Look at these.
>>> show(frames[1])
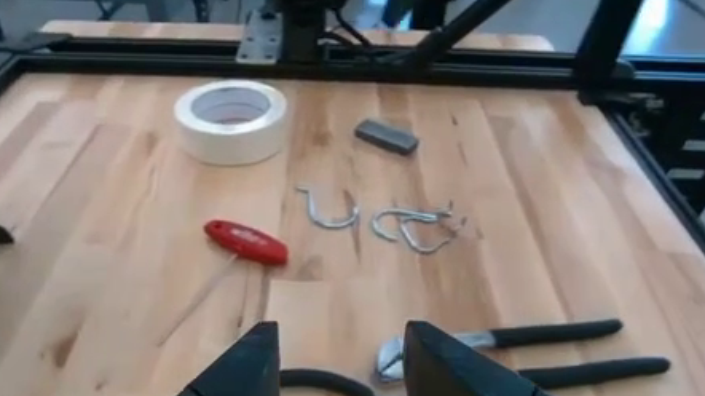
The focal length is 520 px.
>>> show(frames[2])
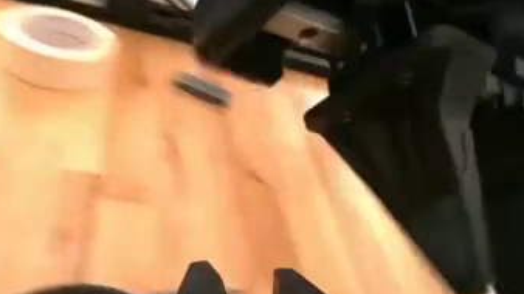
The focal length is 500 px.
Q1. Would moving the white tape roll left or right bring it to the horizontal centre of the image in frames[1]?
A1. Right.

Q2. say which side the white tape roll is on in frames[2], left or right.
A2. Left.

